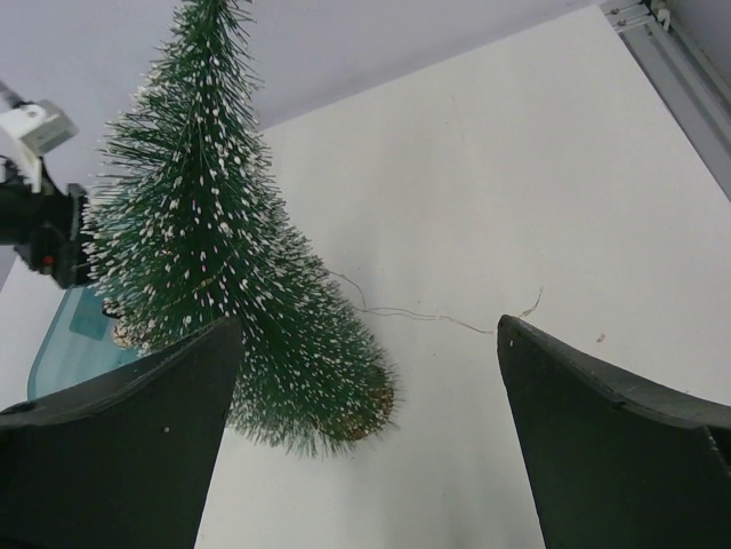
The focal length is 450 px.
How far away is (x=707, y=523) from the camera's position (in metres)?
0.061

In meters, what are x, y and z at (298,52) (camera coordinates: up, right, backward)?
(0.343, -0.110, -0.676)

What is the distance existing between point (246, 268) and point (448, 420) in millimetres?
303

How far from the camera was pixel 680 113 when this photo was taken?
49.9 cm

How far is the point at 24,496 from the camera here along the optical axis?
6.0 centimetres

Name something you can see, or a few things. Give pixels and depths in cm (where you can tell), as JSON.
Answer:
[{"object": "thin wire", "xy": [435, 317]}, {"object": "tree", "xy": [211, 253], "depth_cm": 16.1}]

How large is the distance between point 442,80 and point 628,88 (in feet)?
0.816

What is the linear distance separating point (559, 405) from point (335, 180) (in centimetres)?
56.8

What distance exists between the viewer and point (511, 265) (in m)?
0.467

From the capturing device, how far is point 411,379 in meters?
0.446

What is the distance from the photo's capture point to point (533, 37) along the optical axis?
2.068ft

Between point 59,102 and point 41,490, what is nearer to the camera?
point 41,490

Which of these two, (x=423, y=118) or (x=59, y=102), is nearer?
(x=423, y=118)

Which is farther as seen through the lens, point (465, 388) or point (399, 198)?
point (399, 198)

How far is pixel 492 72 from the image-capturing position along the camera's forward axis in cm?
62.5

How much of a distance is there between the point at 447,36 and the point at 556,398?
26.97 inches

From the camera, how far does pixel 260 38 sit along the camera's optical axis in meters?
0.657

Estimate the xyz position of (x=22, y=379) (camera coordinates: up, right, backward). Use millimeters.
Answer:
(-156, -534, -677)
